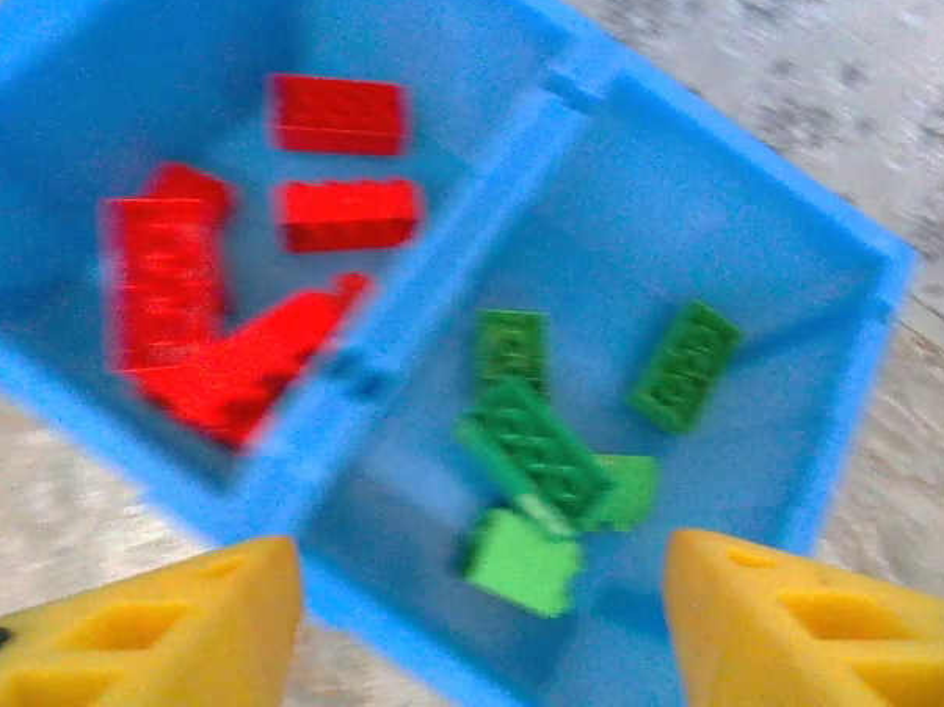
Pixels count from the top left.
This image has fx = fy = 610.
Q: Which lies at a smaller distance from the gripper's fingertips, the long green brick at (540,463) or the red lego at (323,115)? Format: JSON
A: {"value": "long green brick"}
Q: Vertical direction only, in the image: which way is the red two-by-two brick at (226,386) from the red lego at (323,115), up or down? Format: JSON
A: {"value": "down"}
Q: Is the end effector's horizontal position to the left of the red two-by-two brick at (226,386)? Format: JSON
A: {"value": false}
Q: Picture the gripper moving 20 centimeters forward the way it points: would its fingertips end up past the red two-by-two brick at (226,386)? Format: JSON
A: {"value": true}
